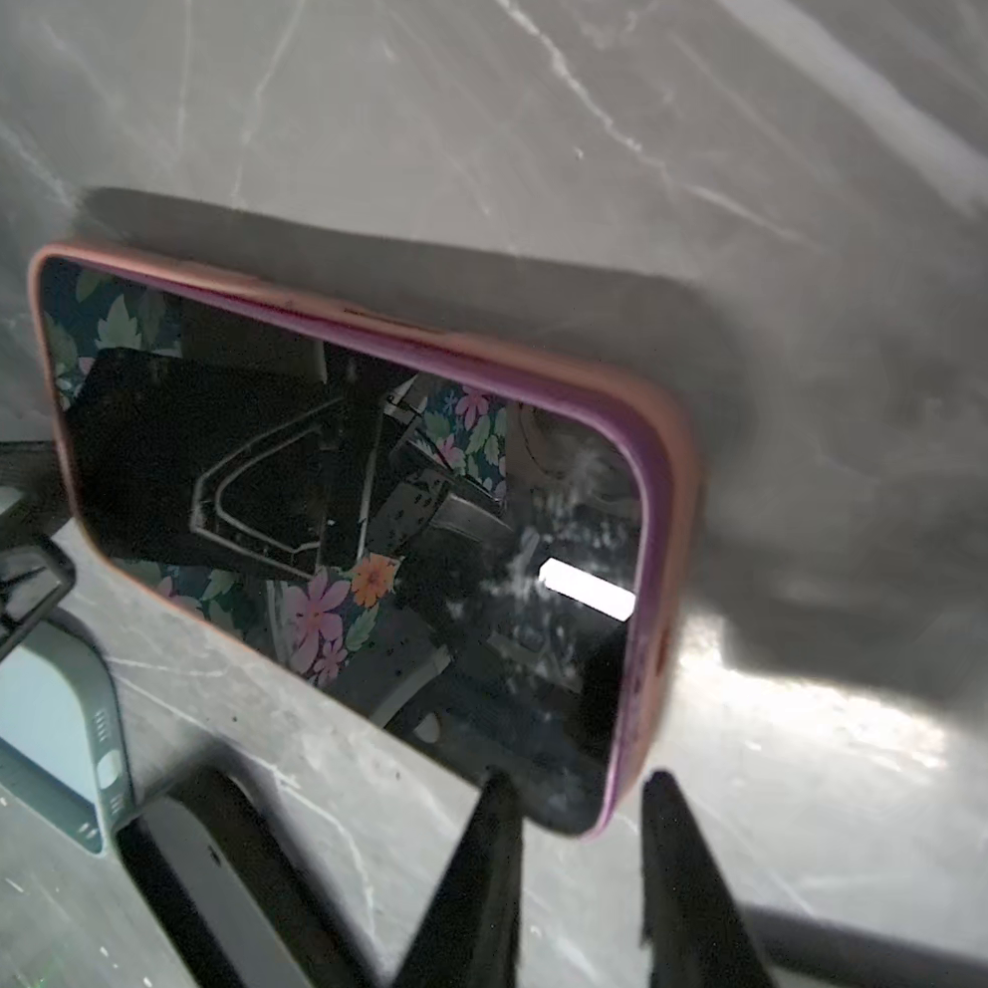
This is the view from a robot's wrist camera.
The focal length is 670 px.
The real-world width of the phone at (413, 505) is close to 6.9 cm.
